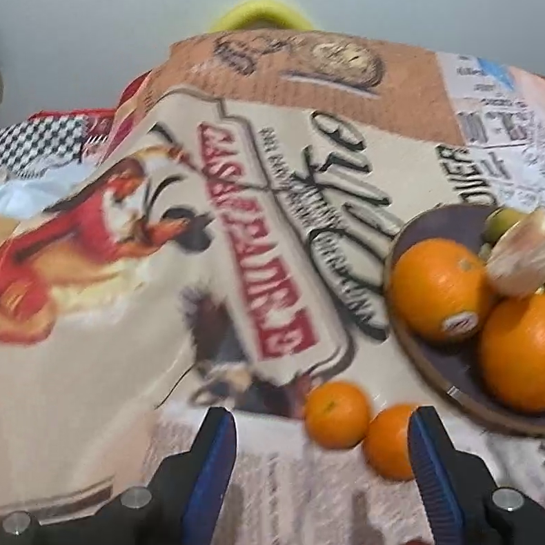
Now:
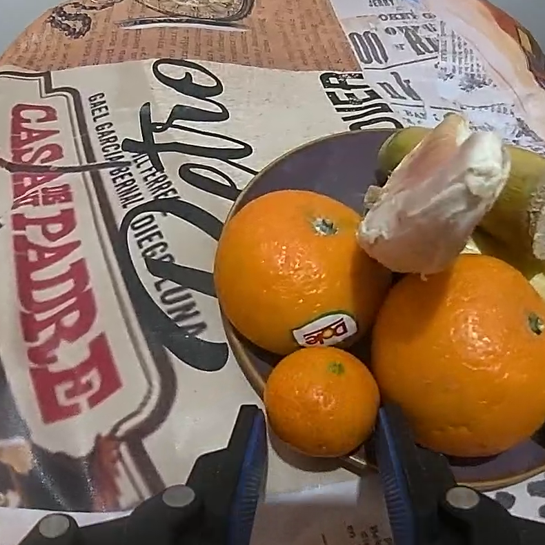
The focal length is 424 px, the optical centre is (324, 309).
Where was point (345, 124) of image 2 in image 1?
[457, 193]
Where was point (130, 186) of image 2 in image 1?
[306, 211]
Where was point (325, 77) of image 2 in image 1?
[439, 149]
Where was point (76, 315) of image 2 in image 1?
[283, 293]
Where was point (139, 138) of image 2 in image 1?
[304, 174]
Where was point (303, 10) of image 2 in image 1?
[422, 86]
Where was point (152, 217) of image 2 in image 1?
[330, 238]
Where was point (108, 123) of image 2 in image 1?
[279, 156]
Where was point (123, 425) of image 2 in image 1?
[316, 368]
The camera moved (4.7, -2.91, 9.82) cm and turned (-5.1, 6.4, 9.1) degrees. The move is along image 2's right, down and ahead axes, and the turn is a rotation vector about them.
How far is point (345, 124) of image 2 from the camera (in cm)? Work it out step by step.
In image 1: (457, 193)
Lens distortion: too large to triangulate
Depth by eye ≈ 28.6 cm
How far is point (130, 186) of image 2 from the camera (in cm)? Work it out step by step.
In image 1: (306, 211)
Lens distortion: too large to triangulate
Depth by eye ≈ 22.0 cm
